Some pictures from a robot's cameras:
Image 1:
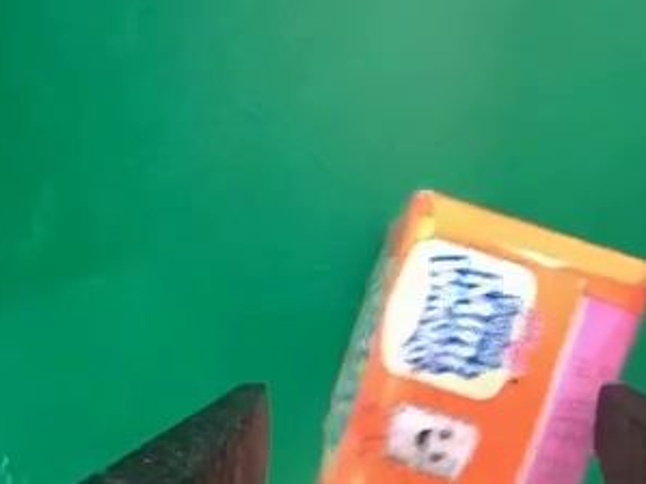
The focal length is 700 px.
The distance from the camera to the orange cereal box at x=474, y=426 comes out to 10.5 cm.
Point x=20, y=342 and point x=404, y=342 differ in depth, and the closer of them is point x=404, y=342.
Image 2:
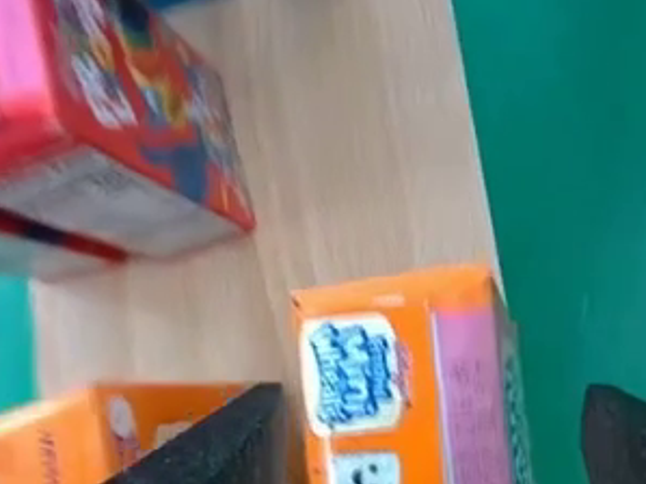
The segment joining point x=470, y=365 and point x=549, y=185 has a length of 28.8 cm.
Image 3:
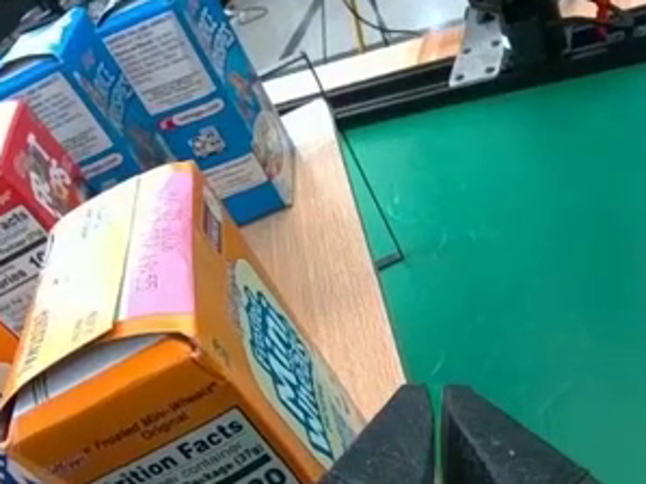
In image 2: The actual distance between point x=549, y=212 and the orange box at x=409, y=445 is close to 29.2 cm.
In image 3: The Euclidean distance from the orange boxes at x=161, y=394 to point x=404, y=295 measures 40.3 cm.
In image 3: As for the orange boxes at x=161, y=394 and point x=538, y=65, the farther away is point x=538, y=65.
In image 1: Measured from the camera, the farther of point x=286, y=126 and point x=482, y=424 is point x=286, y=126.
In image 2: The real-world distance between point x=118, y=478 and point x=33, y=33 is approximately 13.7 cm.
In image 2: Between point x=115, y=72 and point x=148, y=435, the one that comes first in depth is point x=148, y=435.
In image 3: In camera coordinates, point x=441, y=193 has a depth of 59.2 cm.
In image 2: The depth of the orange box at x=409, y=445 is 12.9 cm.
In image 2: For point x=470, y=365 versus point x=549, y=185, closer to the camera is point x=470, y=365.
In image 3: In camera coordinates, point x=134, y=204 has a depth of 15.9 cm.
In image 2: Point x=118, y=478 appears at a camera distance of 7.3 cm.
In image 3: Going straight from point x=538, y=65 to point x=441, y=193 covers 16.7 cm.
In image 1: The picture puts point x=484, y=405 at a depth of 10.6 cm.
